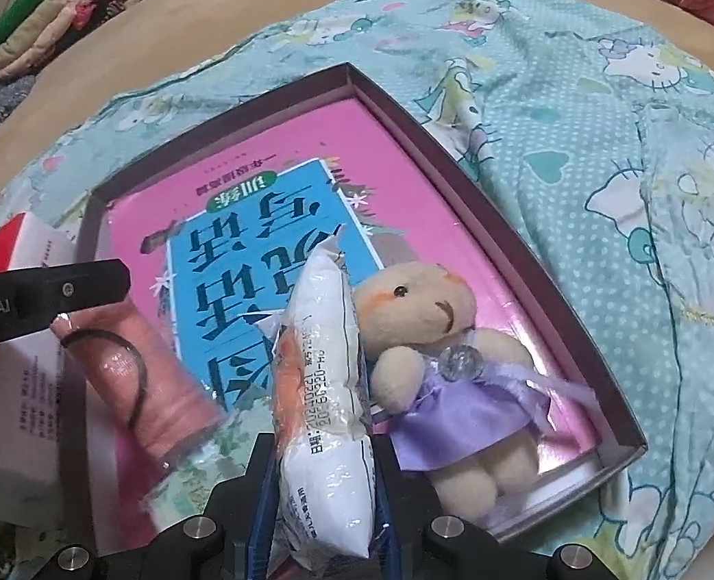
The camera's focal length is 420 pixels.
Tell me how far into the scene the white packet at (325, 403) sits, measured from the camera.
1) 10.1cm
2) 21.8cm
1)
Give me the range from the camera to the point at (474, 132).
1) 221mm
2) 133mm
1)
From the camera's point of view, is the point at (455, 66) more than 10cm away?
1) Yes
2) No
1)
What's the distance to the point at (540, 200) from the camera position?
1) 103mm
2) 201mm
2)
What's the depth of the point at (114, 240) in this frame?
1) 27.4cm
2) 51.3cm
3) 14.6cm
1)
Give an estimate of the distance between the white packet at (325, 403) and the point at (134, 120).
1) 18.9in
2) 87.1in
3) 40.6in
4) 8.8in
1)
